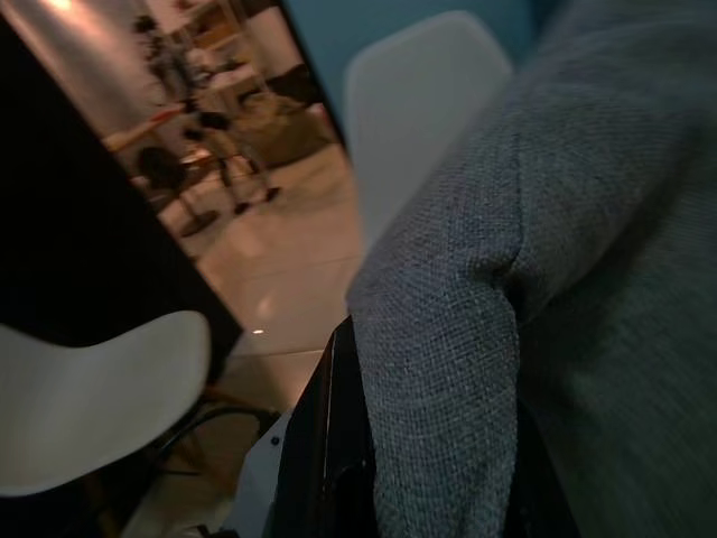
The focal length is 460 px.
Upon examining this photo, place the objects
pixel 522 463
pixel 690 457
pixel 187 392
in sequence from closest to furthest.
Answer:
pixel 522 463 < pixel 690 457 < pixel 187 392

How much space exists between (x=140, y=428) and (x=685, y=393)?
926mm

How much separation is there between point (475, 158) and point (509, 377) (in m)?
0.037

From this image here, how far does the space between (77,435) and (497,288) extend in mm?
1024

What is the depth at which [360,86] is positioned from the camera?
905 mm

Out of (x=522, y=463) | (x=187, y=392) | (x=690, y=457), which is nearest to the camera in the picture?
(x=522, y=463)

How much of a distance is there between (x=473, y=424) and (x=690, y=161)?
7.2 centimetres

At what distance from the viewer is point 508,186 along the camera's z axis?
0.072m

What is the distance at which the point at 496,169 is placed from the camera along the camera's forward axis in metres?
0.075

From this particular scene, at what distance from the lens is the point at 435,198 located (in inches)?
3.00

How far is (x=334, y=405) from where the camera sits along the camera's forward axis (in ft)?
0.227

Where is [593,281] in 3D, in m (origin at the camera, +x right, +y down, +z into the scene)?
(0.046, 0.004, 0.090)

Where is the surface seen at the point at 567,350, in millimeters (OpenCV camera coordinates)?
(42, 18, 92)

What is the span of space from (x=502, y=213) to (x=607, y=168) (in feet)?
0.075

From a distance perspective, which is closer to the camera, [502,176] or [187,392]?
[502,176]

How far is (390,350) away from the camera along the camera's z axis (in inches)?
2.69

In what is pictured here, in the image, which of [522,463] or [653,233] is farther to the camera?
[653,233]

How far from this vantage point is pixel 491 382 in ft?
0.204

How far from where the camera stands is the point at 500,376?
6.3 centimetres

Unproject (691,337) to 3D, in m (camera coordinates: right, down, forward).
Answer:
(0.064, 0.014, 0.087)

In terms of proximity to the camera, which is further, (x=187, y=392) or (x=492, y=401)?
(x=187, y=392)

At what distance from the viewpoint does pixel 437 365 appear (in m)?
0.063

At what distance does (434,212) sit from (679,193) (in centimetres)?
5.3
